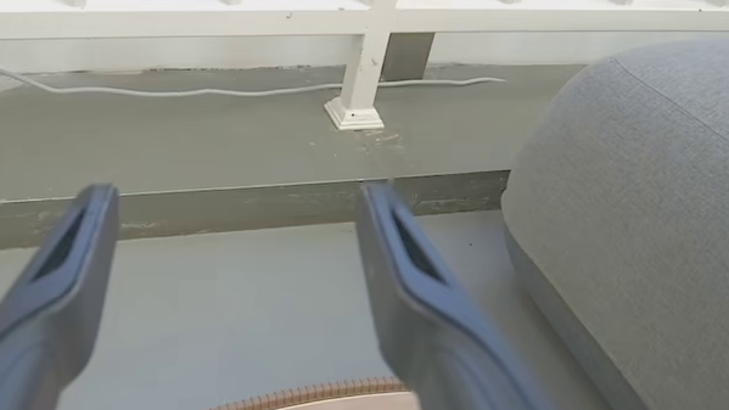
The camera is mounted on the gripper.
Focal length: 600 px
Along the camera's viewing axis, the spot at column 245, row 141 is 80.9 cm out.
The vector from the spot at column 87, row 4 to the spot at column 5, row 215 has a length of 27.1 cm.
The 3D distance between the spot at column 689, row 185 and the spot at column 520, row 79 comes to 62.8 cm.
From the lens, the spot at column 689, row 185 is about 52.6 cm away.
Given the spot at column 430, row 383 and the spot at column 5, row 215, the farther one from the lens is the spot at column 5, row 215.
